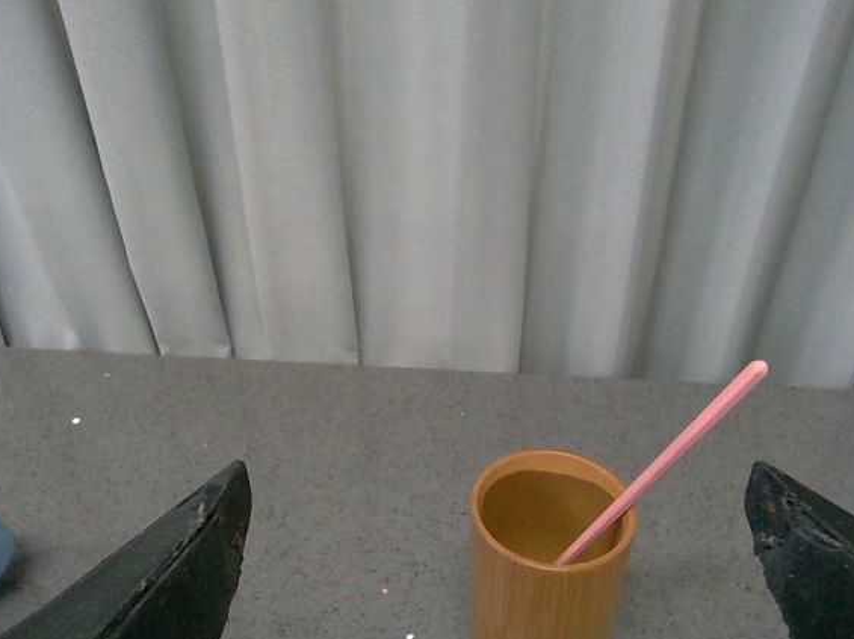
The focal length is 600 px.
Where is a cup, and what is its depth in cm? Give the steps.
Position in the image: (543, 618)
Edge pixels: (472, 574), (625, 574)
Size in the image = 625 − 472 = 153 px
True size ≈ 7.6 cm
Distance = focal length × true size / size in the image = 600 × 7.6 / 153 = 29.8 cm
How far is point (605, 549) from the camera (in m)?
0.320
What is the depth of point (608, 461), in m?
0.522
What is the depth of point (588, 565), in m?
0.277
